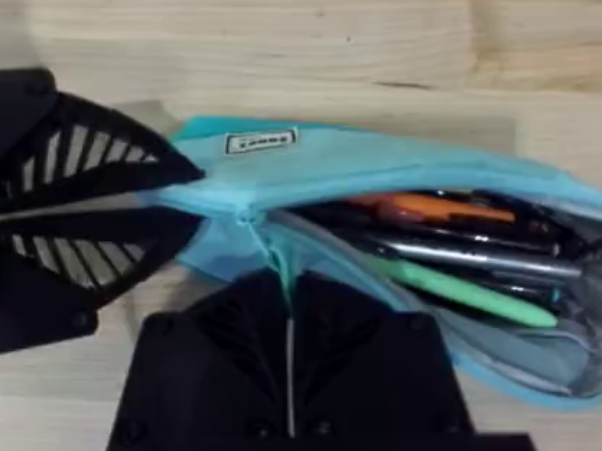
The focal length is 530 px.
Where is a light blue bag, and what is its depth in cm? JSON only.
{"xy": [276, 165], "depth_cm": 20.4}
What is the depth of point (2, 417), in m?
0.295
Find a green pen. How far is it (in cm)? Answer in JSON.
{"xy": [415, 275], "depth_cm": 24.0}
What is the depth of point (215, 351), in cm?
15.2
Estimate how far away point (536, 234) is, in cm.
25.4
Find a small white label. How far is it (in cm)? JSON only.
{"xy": [254, 138], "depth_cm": 23.9}
